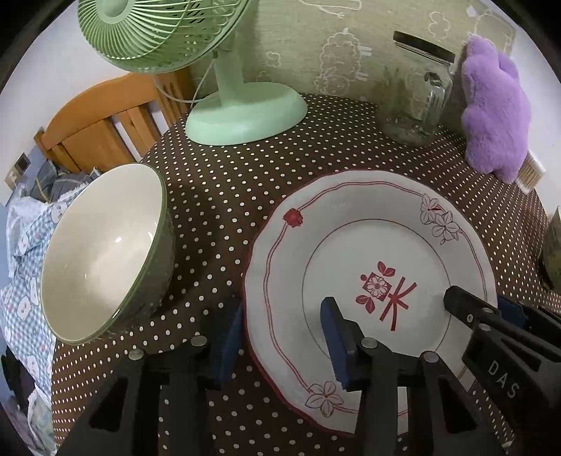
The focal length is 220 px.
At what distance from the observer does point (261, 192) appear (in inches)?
7.25

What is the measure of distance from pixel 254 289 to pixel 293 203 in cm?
6.0

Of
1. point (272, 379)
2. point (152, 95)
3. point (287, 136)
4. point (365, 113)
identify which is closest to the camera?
point (272, 379)

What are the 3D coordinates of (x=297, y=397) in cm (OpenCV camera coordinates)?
(0.7, 7.1, 8.1)

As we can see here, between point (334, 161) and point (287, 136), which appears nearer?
point (334, 161)

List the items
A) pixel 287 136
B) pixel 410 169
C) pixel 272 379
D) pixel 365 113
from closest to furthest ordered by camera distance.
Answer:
1. pixel 272 379
2. pixel 410 169
3. pixel 287 136
4. pixel 365 113

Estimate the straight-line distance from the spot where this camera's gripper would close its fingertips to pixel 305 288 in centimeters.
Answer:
1.7

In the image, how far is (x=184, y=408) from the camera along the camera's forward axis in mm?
43

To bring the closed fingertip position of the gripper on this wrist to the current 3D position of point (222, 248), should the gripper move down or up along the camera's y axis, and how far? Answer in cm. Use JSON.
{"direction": "up", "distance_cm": 3.1}

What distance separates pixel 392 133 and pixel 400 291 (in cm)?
18.8

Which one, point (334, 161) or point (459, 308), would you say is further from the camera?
point (334, 161)

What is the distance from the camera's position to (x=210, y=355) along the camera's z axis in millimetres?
70

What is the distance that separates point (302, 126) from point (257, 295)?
0.699 ft

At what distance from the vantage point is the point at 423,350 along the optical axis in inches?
4.33

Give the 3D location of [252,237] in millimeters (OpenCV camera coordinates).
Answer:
(-23, -5, 163)

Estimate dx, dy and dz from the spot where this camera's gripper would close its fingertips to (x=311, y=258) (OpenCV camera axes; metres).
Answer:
(0.020, -0.025, 0.013)

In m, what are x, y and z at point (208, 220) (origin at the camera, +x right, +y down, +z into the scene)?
(-0.063, -0.020, 0.173)

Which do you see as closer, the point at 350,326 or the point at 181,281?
the point at 350,326

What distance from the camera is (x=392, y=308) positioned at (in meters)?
0.128

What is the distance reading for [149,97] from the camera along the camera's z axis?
293mm

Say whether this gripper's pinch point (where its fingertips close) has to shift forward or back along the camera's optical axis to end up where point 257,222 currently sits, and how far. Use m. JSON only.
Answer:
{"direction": "forward", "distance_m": 0.039}

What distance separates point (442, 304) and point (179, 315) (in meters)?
0.192

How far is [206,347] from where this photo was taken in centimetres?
7.2

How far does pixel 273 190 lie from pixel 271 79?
251 millimetres

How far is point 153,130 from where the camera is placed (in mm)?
392

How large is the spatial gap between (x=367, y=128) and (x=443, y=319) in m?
0.234

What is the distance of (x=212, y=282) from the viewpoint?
147mm
